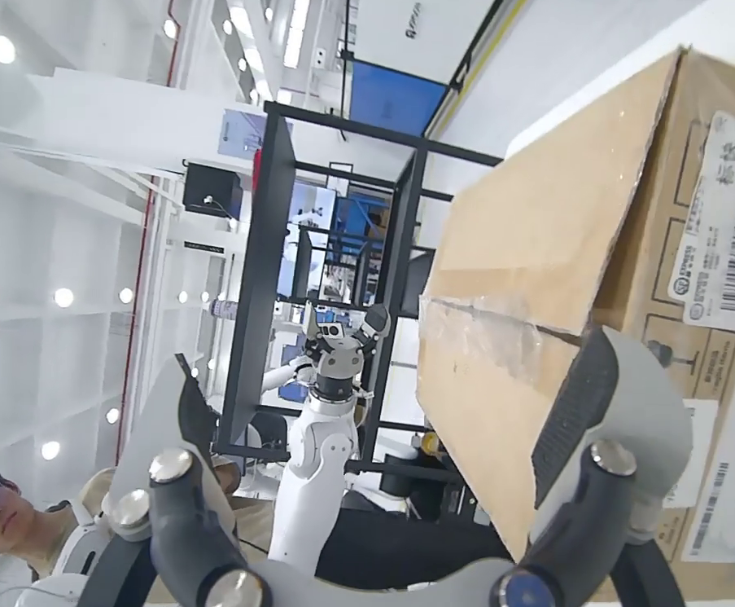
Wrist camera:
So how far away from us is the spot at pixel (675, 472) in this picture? Close to 2.6in.
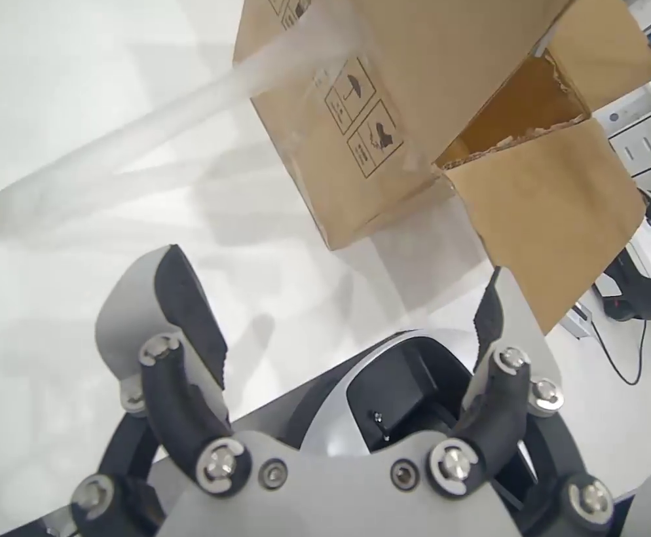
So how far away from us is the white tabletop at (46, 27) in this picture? Close to 10.5in.
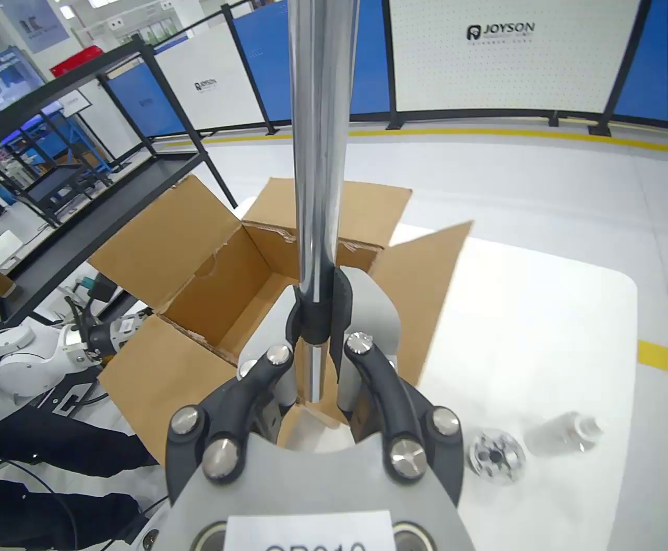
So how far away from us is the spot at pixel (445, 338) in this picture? Close to 16.4in.
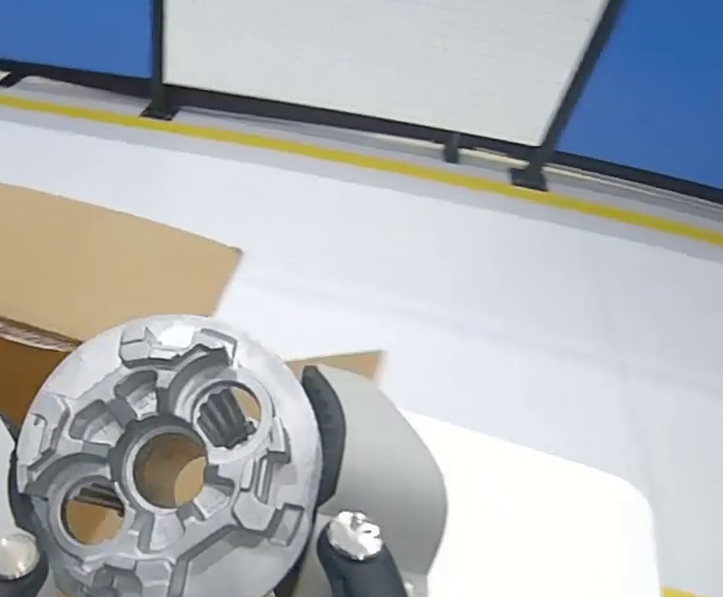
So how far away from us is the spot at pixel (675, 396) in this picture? Close to 65.5in.
